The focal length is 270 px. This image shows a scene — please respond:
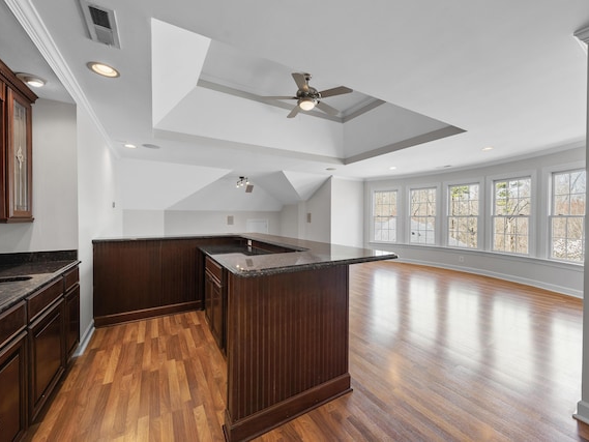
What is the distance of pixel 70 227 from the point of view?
2.36 metres

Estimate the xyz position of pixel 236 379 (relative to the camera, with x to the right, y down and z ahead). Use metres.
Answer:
(-0.34, 0.92, 1.55)

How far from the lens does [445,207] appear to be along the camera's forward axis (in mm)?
6340

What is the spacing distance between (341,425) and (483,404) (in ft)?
3.43

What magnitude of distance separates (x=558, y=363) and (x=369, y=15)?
3.22 meters

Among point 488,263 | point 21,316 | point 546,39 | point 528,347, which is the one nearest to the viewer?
point 21,316

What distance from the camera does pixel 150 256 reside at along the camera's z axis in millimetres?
3285

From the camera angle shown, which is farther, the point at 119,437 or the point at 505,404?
the point at 505,404

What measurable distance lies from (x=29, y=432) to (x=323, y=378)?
1798 millimetres

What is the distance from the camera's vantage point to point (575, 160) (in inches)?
169

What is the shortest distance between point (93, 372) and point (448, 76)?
3847 millimetres

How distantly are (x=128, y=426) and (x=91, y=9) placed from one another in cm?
239

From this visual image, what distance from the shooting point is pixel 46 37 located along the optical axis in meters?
1.60

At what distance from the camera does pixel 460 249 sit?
6.06 meters

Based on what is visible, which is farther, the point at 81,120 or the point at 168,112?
the point at 168,112

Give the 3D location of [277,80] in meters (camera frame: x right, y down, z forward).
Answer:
(-0.25, -2.10, 3.97)

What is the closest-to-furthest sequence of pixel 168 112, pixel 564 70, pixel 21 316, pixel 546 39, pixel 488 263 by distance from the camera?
1. pixel 21 316
2. pixel 546 39
3. pixel 564 70
4. pixel 168 112
5. pixel 488 263

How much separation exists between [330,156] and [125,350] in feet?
15.0

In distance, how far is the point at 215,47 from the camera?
328 centimetres

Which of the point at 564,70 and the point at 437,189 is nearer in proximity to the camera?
the point at 564,70

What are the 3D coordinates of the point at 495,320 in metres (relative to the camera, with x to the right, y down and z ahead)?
(2.50, 1.24, 3.30)

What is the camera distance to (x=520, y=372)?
7.28ft

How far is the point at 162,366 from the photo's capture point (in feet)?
7.45
